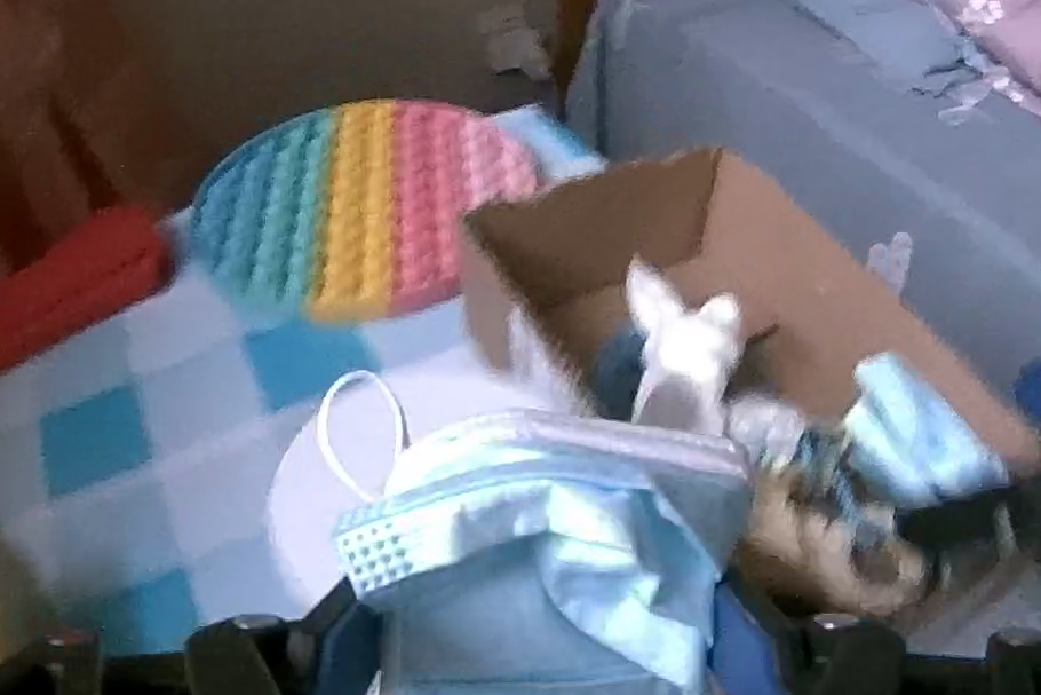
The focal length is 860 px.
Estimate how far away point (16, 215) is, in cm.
53.2
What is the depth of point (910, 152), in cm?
72.3
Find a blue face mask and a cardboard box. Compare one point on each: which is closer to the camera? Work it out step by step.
Blue face mask: pixel (535, 558), depth: about 12.9 cm
Cardboard box: pixel (542, 263), depth: about 36.8 cm
Compare the depths: 12.9 < 36.8
Answer: blue face mask
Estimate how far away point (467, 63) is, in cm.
122.3
